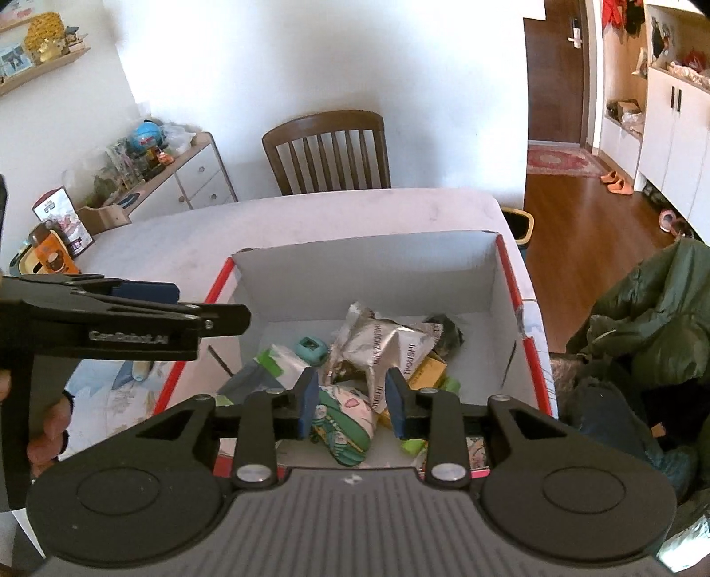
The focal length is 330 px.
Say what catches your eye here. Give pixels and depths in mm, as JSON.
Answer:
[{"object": "green patterned pouch", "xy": [346, 426], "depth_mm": 257}]

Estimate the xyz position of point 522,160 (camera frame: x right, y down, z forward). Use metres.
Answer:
(0.682, -0.541, 1.122)

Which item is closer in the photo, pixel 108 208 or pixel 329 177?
pixel 108 208

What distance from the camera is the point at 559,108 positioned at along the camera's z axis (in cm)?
206.2

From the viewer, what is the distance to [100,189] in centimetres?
92.1

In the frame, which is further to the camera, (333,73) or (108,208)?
(333,73)

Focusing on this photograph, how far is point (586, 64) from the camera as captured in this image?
1.677 meters

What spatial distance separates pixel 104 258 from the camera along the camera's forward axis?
704mm

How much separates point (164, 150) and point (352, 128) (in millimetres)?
752

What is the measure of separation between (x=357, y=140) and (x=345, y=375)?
1.032 m

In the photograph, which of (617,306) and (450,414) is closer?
(450,414)

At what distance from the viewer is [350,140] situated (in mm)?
1113

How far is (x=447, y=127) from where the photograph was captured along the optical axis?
1.100 meters

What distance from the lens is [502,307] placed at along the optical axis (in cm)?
27.3

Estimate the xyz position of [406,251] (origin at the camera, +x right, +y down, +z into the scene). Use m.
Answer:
(0.052, -0.043, 0.316)

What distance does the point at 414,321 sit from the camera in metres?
0.364

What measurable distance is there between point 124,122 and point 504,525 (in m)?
1.681

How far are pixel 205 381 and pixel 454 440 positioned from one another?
27.0 cm
